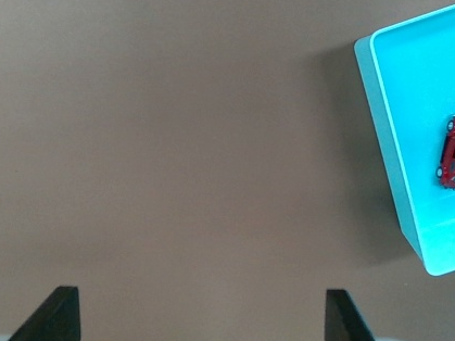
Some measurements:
Move the jaws to point at the blue box at (386, 139): how far each way, in centimeters? Answer in a sentence.

Relative to where the gripper currently aims, the blue box at (386, 139) lies 20.6 centimetres to the right and 2.5 centimetres up.

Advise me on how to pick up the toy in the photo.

Grip the red toy car gently by its sides and lift it straight up so it clears the wall of the container.

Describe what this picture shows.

A bright turquoise plastic container with a small red toy car in it sits at the right edge of a plain grayish-brown surface, with two dark gripper fingers visible at the bottom.

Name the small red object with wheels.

A toy car

Would the gripper still be short of the blue box at (386, 139) after advancing 16 centimetres in the direction it points? (Y/N)

Y

